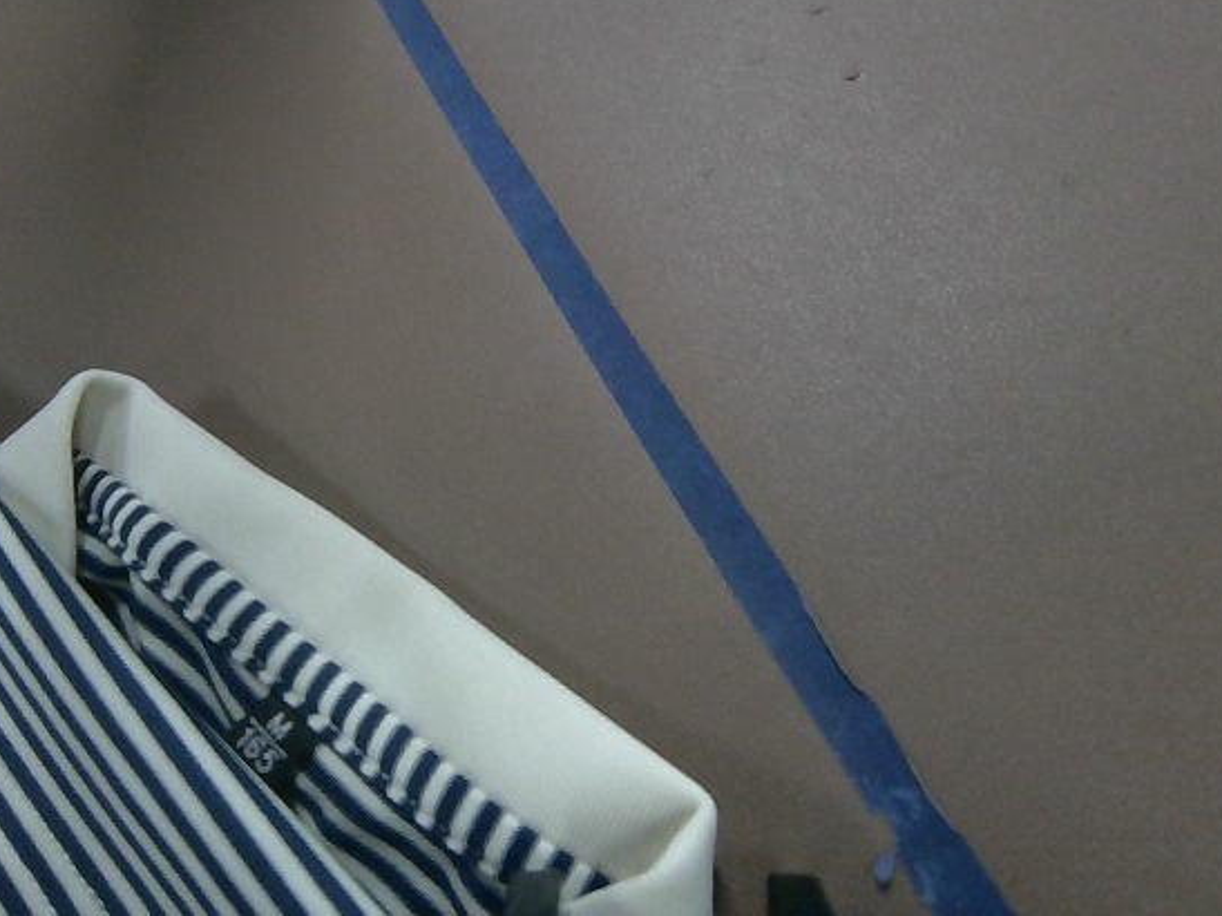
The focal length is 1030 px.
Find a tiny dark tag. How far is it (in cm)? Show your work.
Position in the image: (273, 738)
Opposite edges: (252, 769), (303, 722)
Span in pixels = sqrt((303 - 252)^2 + (769 - 722)^2) = 69 px
Real span ≈ 1.2 cm
Distance = focal length * real span / span in pixels = 1030 * 1.2 / 69 = 17.9 cm
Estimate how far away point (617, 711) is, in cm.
17.9
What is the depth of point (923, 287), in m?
0.197
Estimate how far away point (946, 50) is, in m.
0.219
